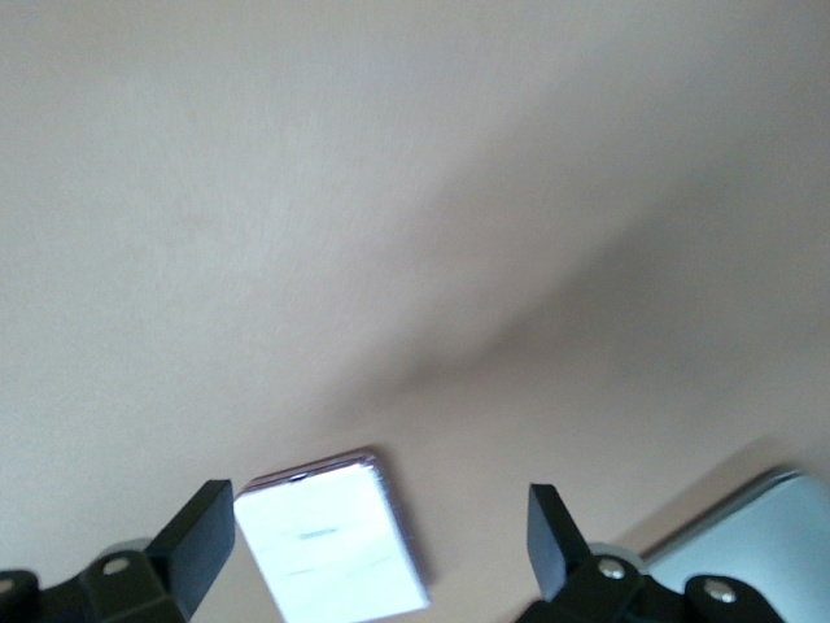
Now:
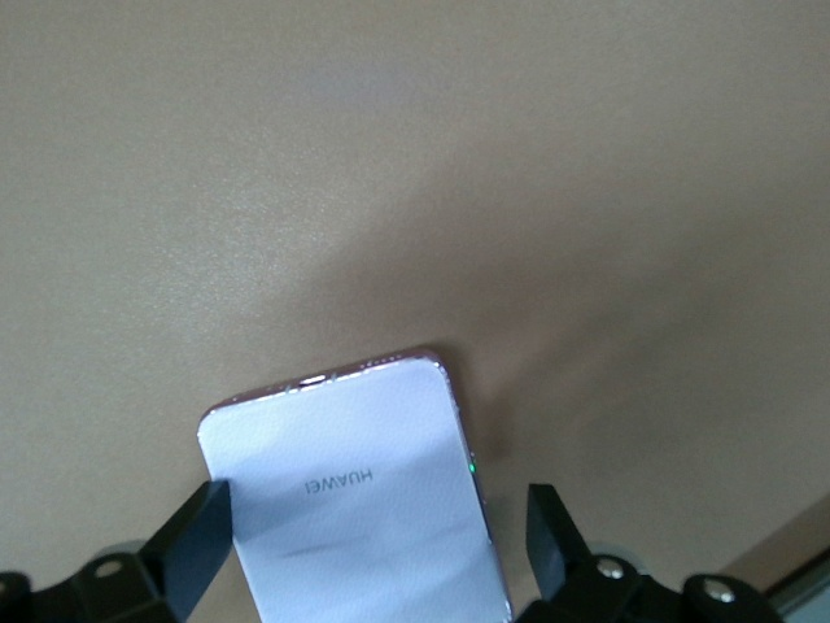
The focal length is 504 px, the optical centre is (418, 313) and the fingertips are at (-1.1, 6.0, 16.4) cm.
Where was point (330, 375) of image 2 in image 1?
[309, 473]
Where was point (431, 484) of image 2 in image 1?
[370, 534]
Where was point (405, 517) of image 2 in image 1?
[357, 552]
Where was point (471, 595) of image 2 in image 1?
[399, 594]
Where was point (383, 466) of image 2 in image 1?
[341, 525]
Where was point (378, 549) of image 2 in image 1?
[342, 570]
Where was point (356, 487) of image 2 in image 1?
[327, 536]
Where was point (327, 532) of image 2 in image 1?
[312, 561]
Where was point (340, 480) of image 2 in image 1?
[318, 533]
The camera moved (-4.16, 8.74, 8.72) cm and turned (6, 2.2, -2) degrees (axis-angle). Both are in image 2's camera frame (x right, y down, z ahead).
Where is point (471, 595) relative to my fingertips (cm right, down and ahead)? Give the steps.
Same point in image 1: (399, 594)
Lens distortion: small
Without the rotation = (399, 594) rotated by (-6, -2.2, 2) degrees = (366, 667)
Disparity in x = 366 - 471 = -105 px
Pixels from centre = 366 - 418 = -52 px
Depth = (focal length * move right - pixels from centre * move ahead) / disparity = (504 * (-4.16) - (-52) * 8.72) / (-105) = (-2096.64 - (-453.44)) / (-105) = -1643.2 / (-105) = 15.6 cm
Right of the camera = (x - centre x) * depth / focal length = (471 - 418) * 15.6 / 504 = 1.6 cm
Down from the camera = (y - centre y) * depth / focal length = (595 - 313) * 15.6 / 504 = 8.7 cm
From the fingertips = (right, down, depth) - fingertips = (1.6, 8.7, 15.6) - (-1.1, 6.0, 16.4) = (2.7, 2.7, -0.8) cm
Between the fingers? no
